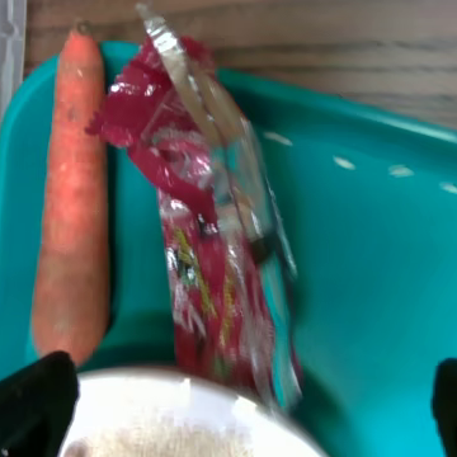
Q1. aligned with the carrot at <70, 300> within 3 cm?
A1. no

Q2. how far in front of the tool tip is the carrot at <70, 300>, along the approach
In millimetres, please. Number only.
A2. 55

